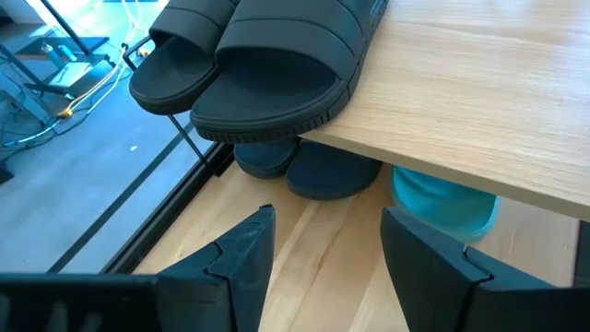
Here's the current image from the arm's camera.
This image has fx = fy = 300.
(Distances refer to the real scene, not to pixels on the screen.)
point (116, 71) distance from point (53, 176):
1.3 m.
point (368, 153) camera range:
0.2 m.
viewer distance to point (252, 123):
0.2 m.
